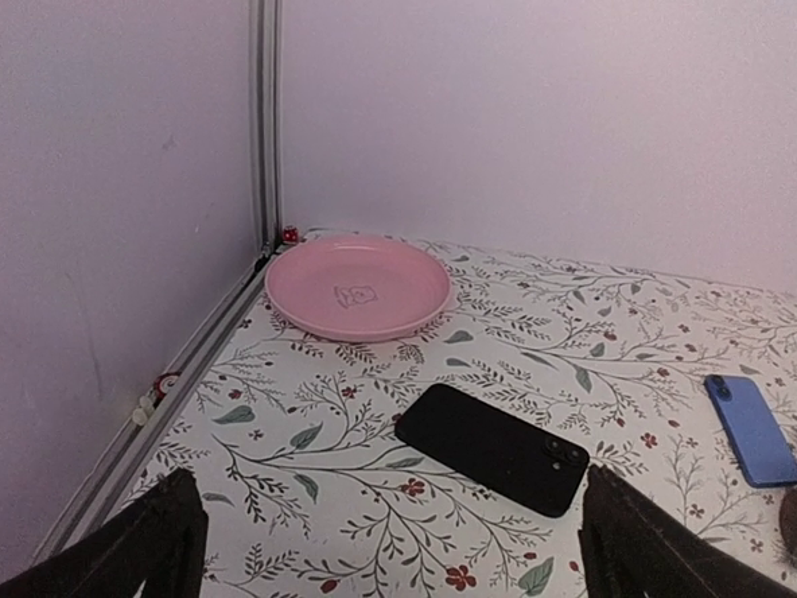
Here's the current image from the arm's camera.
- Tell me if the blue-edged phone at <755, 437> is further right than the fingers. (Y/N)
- Y.
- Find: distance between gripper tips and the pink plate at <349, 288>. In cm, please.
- It's 42 cm.
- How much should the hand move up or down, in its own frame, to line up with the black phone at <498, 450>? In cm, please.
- For the arm to point straight at the black phone at <498, 450>, its up/down shift in the gripper's own frame is 18 cm down.
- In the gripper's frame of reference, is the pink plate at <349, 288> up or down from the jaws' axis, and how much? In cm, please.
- The up/down move of the end effector in its own frame that lines it up with the pink plate at <349, 288> is 15 cm down.
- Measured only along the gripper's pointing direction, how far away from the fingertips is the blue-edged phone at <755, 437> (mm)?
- 157 mm more.
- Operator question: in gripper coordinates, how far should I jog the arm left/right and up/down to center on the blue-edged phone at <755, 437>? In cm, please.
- You'd move 34 cm to the right and 19 cm down.
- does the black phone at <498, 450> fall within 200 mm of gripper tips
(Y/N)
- N.
